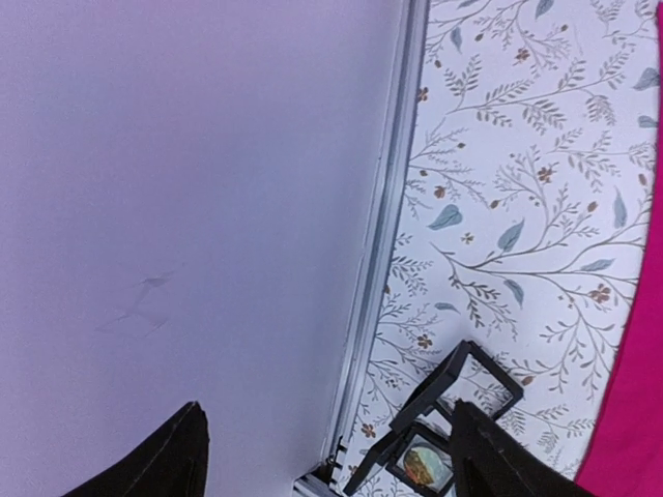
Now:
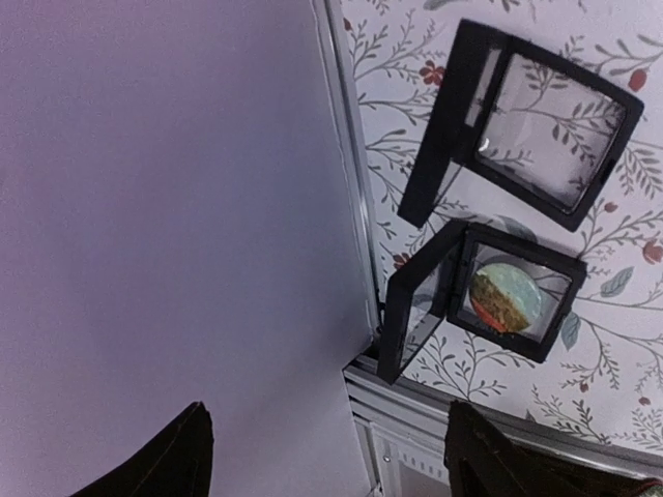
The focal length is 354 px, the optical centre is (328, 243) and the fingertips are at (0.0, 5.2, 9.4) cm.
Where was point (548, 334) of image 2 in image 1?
[444, 489]
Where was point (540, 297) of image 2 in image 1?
[443, 469]
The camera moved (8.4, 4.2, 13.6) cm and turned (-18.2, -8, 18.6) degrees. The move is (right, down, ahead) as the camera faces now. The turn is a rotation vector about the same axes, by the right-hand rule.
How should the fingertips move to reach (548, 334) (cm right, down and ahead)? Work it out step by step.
Match in image 1: (444, 489)
Lens distortion: too large to triangulate
Depth by eye ≈ 16.7 cm
Right of the camera ≈ 12.3 cm
Down from the camera ≈ 5.1 cm
Offset = (right, down, depth) − fingertips = (12.3, 5.1, 16.7) − (0.0, 5.2, 9.4) = (12.3, -0.1, 7.3) cm
Is that point where the fingertips would close? no
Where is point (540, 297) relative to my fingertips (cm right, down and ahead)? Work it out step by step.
Match in image 1: (443, 469)
Lens distortion: too large to triangulate
Depth by eye ≈ 15.8 cm
Right of the camera ≈ 10.9 cm
Down from the camera ≈ 2.8 cm
Offset = (right, down, depth) − fingertips = (10.9, 2.8, 15.8) − (0.0, 5.2, 9.4) = (10.9, -2.4, 6.4) cm
Is that point where the fingertips would close? no
